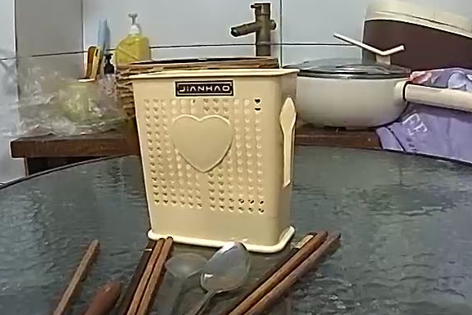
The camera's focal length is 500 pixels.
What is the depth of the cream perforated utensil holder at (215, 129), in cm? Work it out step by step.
Real size ~ 15.7 cm
Edge pixels: (211, 245), (214, 70)
Size in the image = sqrt((214 - 211)**2 + (245 - 70)**2) = 175 px
Depth = focal length * real size / size in the image = 500 * 15.7 / 175 = 44.9 cm
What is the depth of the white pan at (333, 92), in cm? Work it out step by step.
Real size ~ 11.3 cm
Edge pixels: (392, 122), (394, 67)
Size in the image = sqrt((394 - 392)**2 + (122 - 67)**2) = 55 px
Depth = focal length * real size / size in the image = 500 * 11.3 / 55 = 102.7 cm
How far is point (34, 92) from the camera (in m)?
1.03
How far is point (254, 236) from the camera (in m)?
0.44
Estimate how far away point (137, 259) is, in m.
0.43
